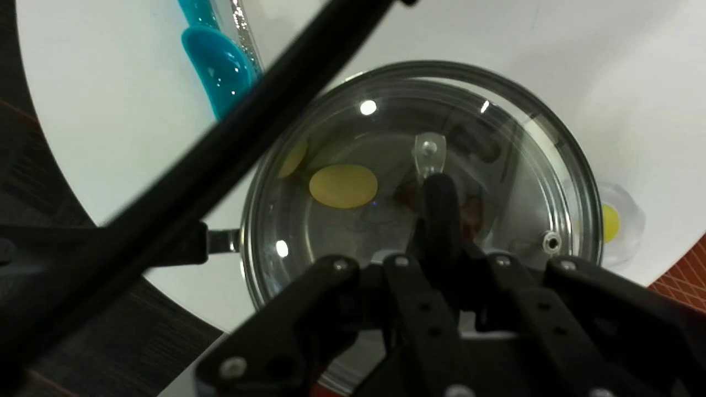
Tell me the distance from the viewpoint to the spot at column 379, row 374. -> About 86 millimeters.
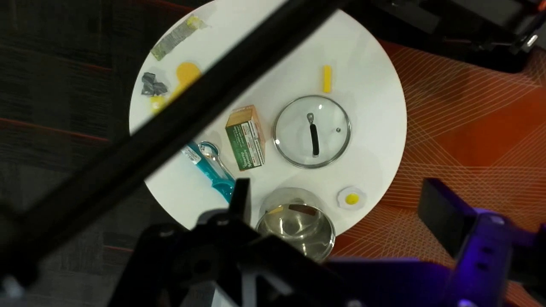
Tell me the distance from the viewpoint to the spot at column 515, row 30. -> About 509 millimeters.
